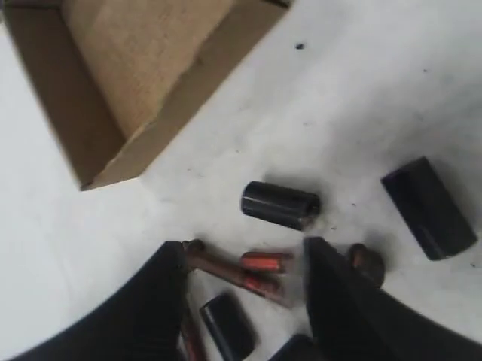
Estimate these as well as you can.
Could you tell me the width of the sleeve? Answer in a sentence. I'd say 1.7 cm.
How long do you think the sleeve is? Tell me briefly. About 3.6 cm.
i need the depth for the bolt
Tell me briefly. Close to 20.0 cm.
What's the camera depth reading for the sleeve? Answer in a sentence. It's about 16.6 cm away.
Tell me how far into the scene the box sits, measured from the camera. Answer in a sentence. It's 23.4 cm away.
